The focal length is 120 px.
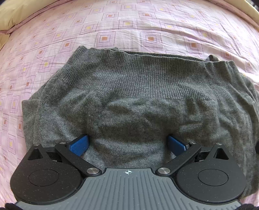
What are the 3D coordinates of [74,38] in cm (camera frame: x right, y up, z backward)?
(-11.4, 14.7, -20.7)

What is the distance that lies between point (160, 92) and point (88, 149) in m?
0.113

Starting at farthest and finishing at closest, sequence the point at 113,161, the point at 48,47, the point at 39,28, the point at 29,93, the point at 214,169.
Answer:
1. the point at 39,28
2. the point at 48,47
3. the point at 29,93
4. the point at 113,161
5. the point at 214,169

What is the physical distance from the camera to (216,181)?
41 mm

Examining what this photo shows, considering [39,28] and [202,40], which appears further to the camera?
[39,28]

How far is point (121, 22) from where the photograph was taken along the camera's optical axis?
0.208 m

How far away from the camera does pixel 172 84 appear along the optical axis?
15.7 cm

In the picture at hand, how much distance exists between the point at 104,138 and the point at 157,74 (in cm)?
11.3

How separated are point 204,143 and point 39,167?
0.541 ft

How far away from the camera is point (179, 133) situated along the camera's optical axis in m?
0.131

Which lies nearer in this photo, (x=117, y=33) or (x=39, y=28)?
(x=117, y=33)

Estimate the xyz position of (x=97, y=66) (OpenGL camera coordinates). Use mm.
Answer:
(-46, 62, -169)

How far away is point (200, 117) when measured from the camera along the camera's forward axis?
132 mm

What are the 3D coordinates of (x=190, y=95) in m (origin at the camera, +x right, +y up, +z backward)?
(0.081, 0.016, -0.143)

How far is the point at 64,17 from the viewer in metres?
0.245

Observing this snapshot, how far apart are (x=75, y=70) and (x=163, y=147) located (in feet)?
0.525

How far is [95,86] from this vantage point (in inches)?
6.29

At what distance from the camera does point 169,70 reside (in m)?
0.165

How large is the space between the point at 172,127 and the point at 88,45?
0.199 m

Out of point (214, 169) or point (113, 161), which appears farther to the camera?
point (113, 161)

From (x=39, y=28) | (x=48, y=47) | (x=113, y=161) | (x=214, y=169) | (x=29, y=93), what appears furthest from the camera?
(x=39, y=28)

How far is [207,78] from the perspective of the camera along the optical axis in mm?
160

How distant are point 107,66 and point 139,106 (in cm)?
8.0
